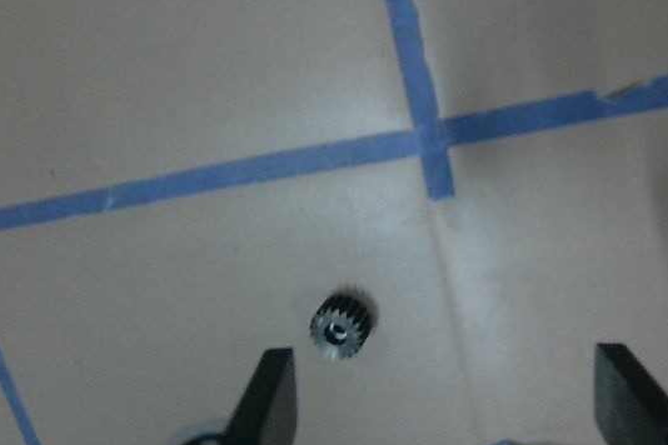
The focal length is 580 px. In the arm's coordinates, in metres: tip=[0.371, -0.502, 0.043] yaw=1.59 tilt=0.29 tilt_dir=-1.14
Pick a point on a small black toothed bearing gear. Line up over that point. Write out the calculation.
Small black toothed bearing gear: pixel (342, 320)
Spot straight below the gripper: (470, 283)
Offset right in the picture ≈ -0.047 m
Offset up in the picture ≈ -0.016 m
Picture right, in the arm's axes = (cos(yaw), sin(yaw)) = (cos(1.59), sin(1.59)) = (-0.019, 1.000)
Picture up, in the arm's axes = (-sin(yaw), cos(yaw)) = (-1.000, -0.019)
Move = offset right * picture right + offset up * picture up = -0.047 * (-0.019, 1.000) + (-0.016) * (-1.000, -0.019) = (0.017, -0.047) m
New position = tip + move = (0.371, -0.502) + (0.017, -0.047) = (0.388, -0.549) m
Distance to move = sqrt(0.017^2 + (-0.047)^2) = 0.050 m
Lined up before moving (within 0.02 m)? 0.050 >= 0.02, so no
